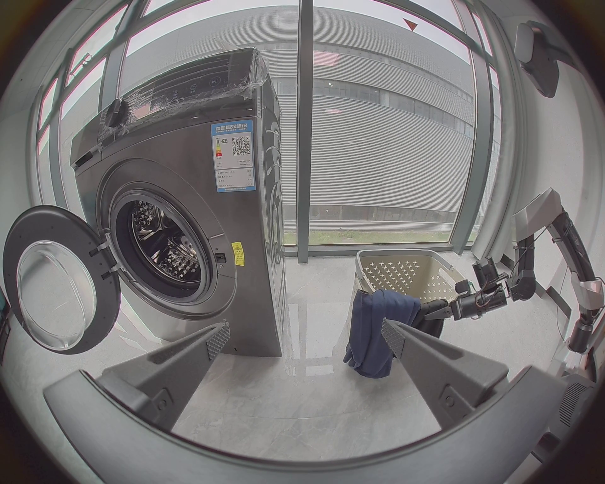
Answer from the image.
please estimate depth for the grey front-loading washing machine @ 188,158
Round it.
~22 cm
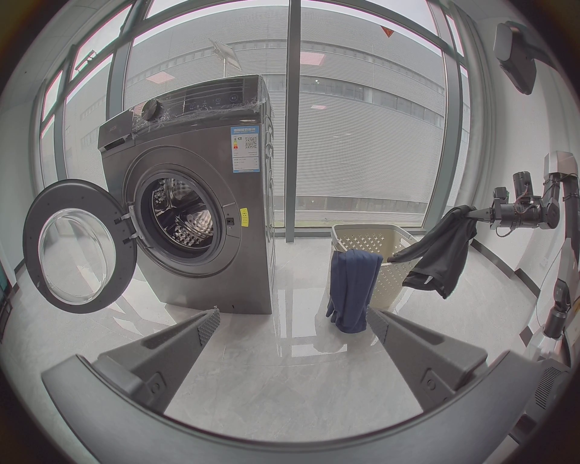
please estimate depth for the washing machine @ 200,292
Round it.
~57 cm
